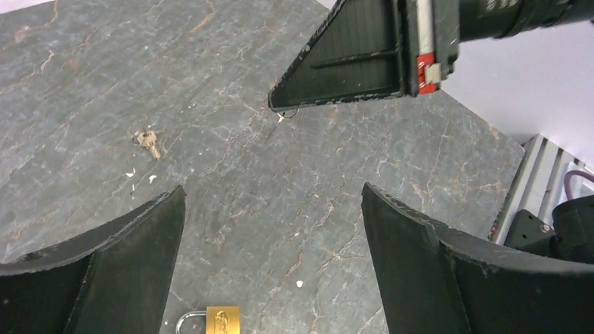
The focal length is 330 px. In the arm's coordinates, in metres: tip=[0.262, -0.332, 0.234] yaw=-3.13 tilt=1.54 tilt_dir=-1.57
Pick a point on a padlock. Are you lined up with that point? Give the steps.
Padlock: pixel (223, 315)
Spot straight below the gripper: (231, 304)
Gap right in the image ~ -0.007 m
Gap up in the image ~ -0.010 m
Image right, in the arm's axes = (cos(yaw), sin(yaw)) = (cos(-3.13), sin(-3.13)) = (-1.000, -0.012)
Image up, in the arm's axes = (-sin(yaw), cos(yaw)) = (0.012, -1.000)
Move = gap right * image right + gap up * image up = -0.007 * (-1.000, -0.012) + (-0.010) * (0.012, -1.000) = (0.007, 0.010) m
New position = tip + move = (0.262, -0.332) + (0.007, 0.010) = (0.269, -0.322) m
Distance to move = sqrt(0.007**2 + 0.010**2) = 0.012 m
Lined up (within 0.02 m)? 0.012 < 0.02, so yes
